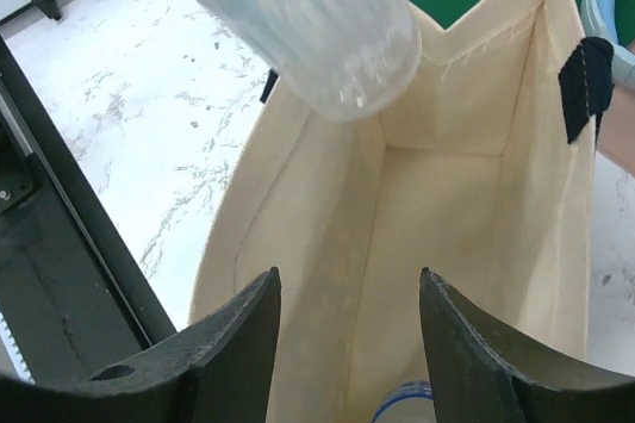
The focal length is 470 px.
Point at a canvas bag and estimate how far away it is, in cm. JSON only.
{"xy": [465, 182], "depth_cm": 46.3}
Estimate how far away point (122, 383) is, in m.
0.066
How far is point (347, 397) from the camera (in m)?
0.428
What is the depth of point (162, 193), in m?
0.519
